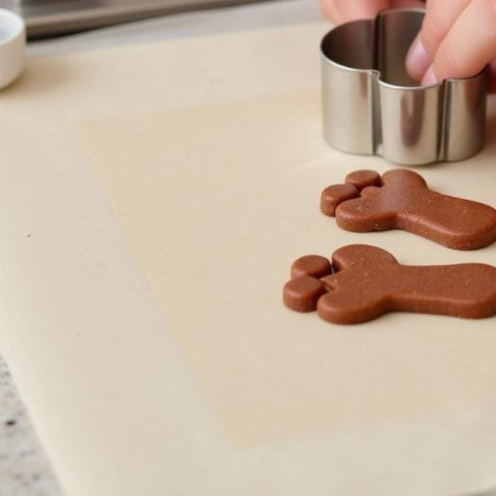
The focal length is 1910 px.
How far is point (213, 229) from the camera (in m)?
0.59
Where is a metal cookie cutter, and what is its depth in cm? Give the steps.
Location: (395, 97)
Edges: (321, 44), (476, 151)
Apparent size = sqrt((476 - 321)^2 + (151 - 44)^2) = 188 px
Real size ≈ 6.2 cm
Distance from the camera = focal length * real size / apparent size = 1910 * 6.2 / 188 = 63.0 cm
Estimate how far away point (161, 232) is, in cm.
59.0
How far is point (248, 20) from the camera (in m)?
0.73
